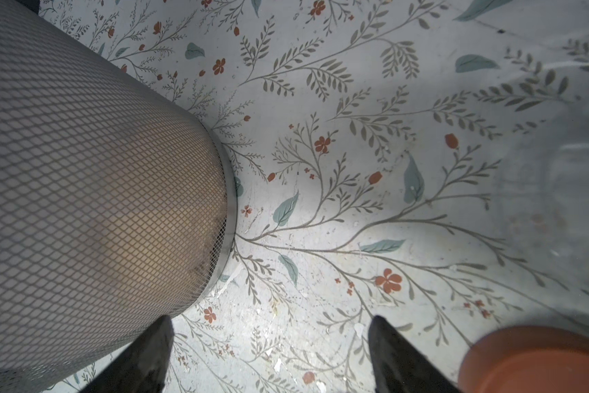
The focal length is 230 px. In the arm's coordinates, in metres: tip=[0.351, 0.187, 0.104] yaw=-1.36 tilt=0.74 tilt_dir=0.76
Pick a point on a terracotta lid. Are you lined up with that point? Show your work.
Terracotta lid: pixel (528, 366)
Going straight down, the gripper lands at: (325, 285)
Error right in the picture ≈ 0.104 m
Error up in the picture ≈ -0.022 m
Picture right, in the arm's axes = (cos(yaw), sin(yaw)) = (cos(-1.36), sin(-1.36)) = (0.209, -0.978)
Picture up, in the arm's axes = (-sin(yaw), cos(yaw)) = (0.978, 0.209)
Move = error right · picture right + error up · picture up = 0.104 · (0.209, -0.978) + (-0.022) · (0.978, 0.209) = (0.000, -0.106) m
New position = tip + move = (0.351, 0.187) + (0.000, -0.106) = (0.351, 0.081) m
Distance to move = √(0.000² + (-0.106)²) = 0.106 m
Lined up (within 0.02 m)? 0.106 ≥ 0.02, so no
